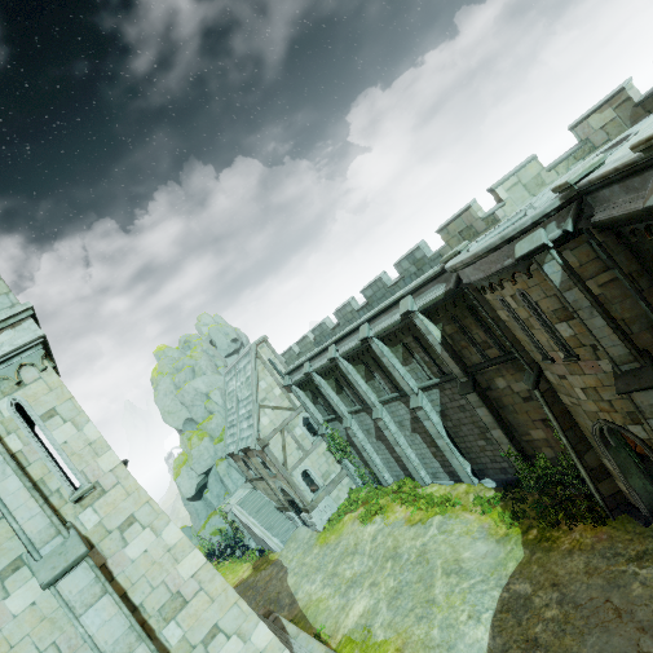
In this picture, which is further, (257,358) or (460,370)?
(257,358)

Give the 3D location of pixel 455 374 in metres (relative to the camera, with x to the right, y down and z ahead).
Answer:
(5.87, 2.19, 19.20)

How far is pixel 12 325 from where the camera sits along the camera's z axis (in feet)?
29.2

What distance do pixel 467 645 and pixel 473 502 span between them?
277 inches

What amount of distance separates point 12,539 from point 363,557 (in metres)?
18.6

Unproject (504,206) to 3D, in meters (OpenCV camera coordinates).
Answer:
(7.74, -5.24, 18.31)

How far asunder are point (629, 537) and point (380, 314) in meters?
12.4

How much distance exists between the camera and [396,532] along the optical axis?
22.0m

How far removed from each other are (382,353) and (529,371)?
8.12 meters

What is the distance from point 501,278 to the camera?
41.5ft

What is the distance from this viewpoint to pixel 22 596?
7.67 meters

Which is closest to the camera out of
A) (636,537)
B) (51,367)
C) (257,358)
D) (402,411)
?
(51,367)

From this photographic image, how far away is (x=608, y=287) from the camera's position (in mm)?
10702

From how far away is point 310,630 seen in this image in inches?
791

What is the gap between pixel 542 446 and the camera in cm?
1804

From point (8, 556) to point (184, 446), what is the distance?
3674 centimetres

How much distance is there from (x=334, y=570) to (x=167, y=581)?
17343 millimetres

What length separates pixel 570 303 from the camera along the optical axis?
11156mm

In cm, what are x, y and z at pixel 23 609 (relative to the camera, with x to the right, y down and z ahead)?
(-570, 533, 761)

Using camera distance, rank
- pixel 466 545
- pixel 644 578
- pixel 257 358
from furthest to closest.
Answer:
pixel 257 358 → pixel 466 545 → pixel 644 578

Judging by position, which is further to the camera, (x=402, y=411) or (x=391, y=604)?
(x=402, y=411)

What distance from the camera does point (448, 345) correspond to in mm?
18936

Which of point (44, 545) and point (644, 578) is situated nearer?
point (44, 545)
